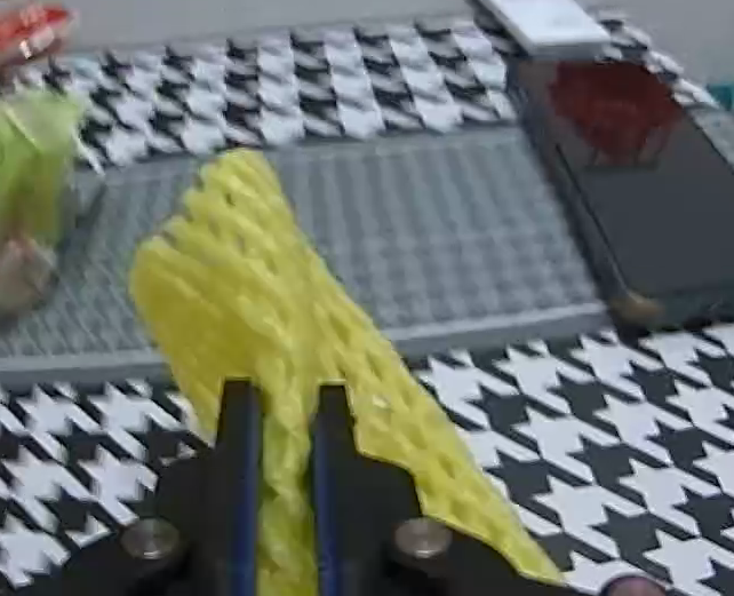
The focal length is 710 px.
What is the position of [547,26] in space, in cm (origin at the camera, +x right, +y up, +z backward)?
(9.8, 13.9, -34.1)

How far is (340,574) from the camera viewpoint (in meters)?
0.077

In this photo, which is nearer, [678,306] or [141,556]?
[141,556]

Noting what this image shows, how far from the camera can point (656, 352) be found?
0.691ft

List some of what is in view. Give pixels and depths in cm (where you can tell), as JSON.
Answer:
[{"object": "yellow foam net", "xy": [270, 312]}, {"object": "dark phone", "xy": [659, 187], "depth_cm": 25.0}]

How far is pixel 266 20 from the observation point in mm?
397

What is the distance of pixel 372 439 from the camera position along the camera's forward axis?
0.127 meters

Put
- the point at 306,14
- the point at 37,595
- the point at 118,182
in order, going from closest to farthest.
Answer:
the point at 37,595
the point at 118,182
the point at 306,14

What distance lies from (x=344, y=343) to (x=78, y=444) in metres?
0.105

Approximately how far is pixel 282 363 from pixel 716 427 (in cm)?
14.2

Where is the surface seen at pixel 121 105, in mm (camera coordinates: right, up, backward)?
(-123, 96, -329)

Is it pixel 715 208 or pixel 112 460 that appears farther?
pixel 715 208

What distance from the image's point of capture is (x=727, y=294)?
210 mm

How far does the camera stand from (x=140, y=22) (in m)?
0.406

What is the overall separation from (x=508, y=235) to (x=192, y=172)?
133 millimetres

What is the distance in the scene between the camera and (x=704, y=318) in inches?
8.64

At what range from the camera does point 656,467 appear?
182 millimetres

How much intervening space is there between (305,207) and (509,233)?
78 mm
